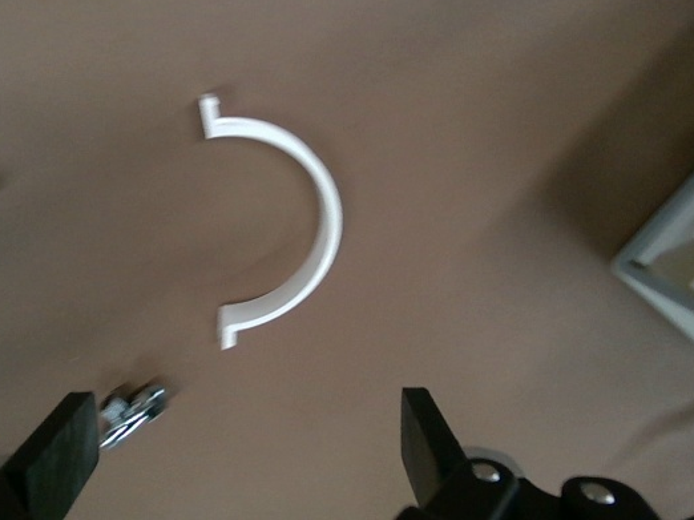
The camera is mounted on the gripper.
Compared with the fingertips, the white curved clip sits off to the side by 1 inch left.
Along the gripper's pointing direction, the white curved clip lies ahead of the fingertips by 9 inches.
